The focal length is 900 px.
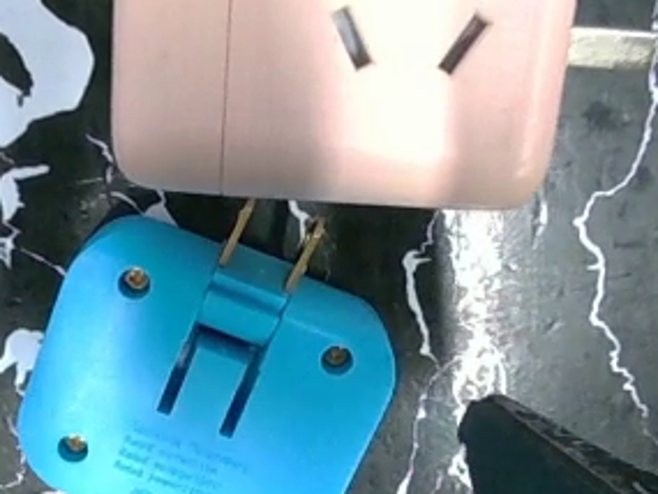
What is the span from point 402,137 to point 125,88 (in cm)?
3.6

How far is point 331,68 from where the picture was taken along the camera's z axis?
0.113 meters

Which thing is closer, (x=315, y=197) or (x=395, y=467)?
(x=315, y=197)

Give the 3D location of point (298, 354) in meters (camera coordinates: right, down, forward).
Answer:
(-0.006, 0.020, 0.166)

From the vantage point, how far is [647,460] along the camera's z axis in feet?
0.638

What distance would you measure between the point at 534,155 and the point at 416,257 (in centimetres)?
6.3

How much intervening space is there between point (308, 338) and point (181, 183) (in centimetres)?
5.6

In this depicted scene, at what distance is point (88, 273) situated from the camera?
0.159 m

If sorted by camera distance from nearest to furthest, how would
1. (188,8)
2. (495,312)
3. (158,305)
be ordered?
(188,8) < (158,305) < (495,312)

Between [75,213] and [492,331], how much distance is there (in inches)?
3.40

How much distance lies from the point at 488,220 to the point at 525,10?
7.0 cm

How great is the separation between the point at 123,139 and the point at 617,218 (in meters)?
0.105

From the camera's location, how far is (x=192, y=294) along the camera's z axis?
16.2 cm

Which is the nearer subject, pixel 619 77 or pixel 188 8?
pixel 188 8

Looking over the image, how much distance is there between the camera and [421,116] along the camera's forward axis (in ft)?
0.380

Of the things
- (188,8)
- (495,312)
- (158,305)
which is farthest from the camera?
(495,312)

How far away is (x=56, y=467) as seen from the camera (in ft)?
0.552

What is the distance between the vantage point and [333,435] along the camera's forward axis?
6.71 inches

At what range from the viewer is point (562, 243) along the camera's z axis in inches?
7.14

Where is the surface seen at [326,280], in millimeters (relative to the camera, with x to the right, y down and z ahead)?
(-1, 7, 180)

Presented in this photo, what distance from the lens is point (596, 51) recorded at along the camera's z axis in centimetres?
16.8

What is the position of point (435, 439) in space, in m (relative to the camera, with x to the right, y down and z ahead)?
(0.022, 0.040, 0.190)

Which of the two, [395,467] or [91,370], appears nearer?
[91,370]
